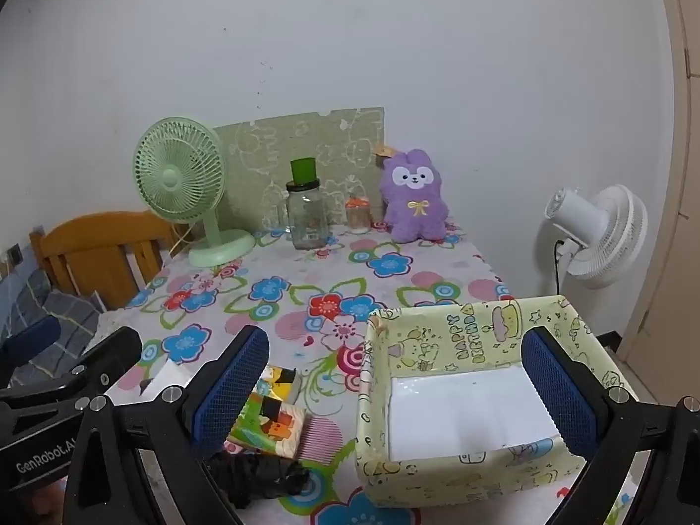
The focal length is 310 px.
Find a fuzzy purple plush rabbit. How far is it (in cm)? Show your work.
Pixel: (417, 211)
Edges: (386, 201), (440, 192)
Span in pixels = √((440 − 386)² + (201 − 192)²) = 55 px
Physical span ≈ 11.9 cm
Depth = focal length × physical span / span in pixels = 310 × 11.9 / 55 = 67.1 cm
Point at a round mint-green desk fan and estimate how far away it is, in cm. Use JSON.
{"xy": [177, 164], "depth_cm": 44.4}
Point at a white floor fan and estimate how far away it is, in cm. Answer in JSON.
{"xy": [604, 229], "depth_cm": 62.6}
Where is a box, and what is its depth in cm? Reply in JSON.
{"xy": [441, 373], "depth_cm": 29.2}
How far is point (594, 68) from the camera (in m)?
0.658
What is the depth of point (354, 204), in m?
0.657
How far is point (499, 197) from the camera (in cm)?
78.7
